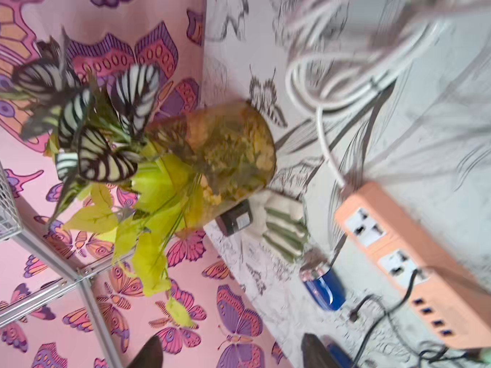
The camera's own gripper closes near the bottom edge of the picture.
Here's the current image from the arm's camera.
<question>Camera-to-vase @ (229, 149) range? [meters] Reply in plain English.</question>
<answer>The camera is separated from the vase @ (229, 149) by 0.329 metres.</answer>
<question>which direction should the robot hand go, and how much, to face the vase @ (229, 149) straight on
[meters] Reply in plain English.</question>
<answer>For the TCP to aim directly at the vase @ (229, 149), the required in-plane correction is 0.006 metres left and 0.011 metres up.</answer>
